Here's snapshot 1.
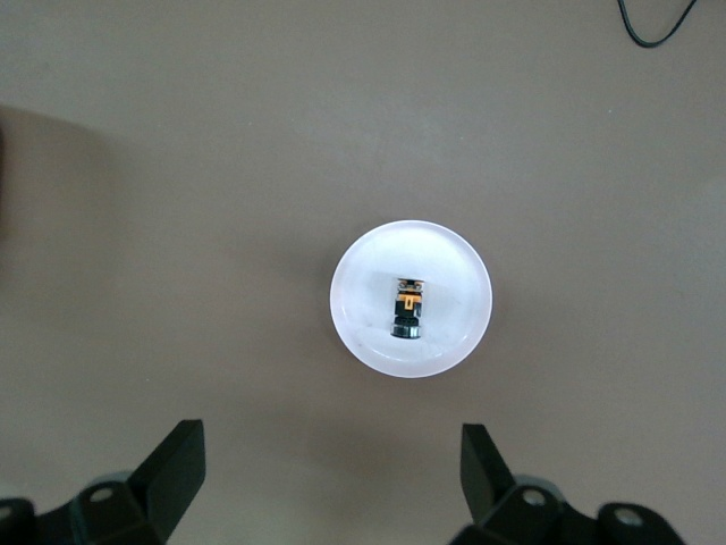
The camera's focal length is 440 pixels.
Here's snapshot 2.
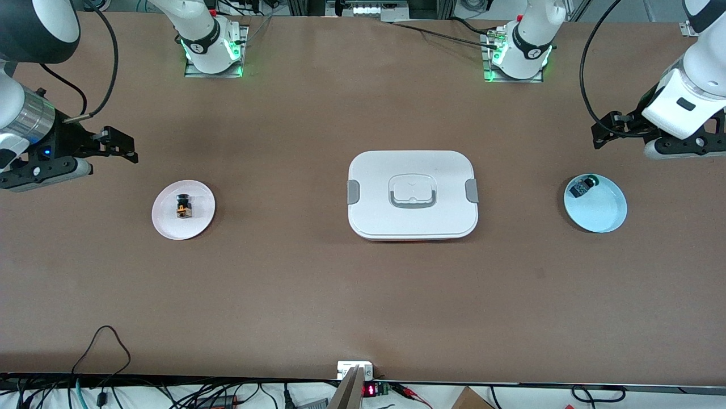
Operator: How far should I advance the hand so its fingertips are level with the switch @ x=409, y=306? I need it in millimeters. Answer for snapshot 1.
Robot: 328 mm from the fingertips.
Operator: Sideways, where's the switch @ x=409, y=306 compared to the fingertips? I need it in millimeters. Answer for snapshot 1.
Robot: For the switch @ x=409, y=306: 62 mm to the right.
